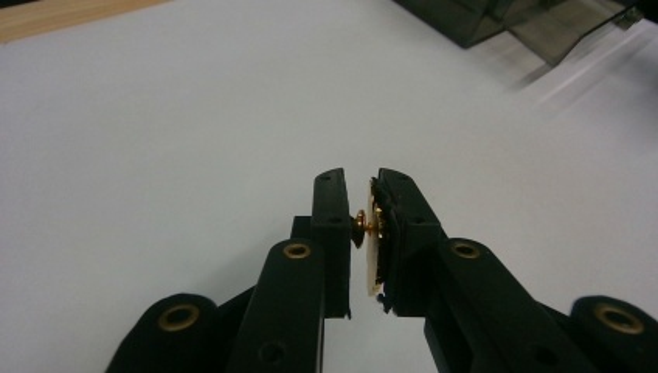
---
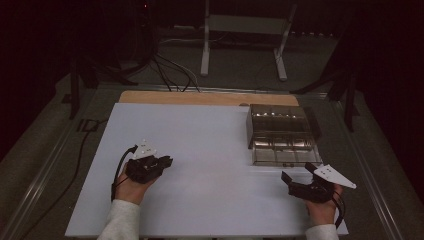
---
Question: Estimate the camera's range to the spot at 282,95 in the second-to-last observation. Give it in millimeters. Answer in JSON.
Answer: {"estimate_mm": 270}

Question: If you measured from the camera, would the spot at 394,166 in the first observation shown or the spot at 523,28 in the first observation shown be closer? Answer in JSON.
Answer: {"estimate": "spot at 394,166 in the first observation shown"}

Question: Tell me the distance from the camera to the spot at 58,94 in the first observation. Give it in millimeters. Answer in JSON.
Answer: {"estimate_mm": 247}

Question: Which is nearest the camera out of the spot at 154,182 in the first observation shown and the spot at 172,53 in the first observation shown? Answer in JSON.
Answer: {"estimate": "spot at 154,182 in the first observation shown"}

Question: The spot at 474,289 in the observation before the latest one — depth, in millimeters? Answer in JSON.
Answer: {"estimate_mm": 61}

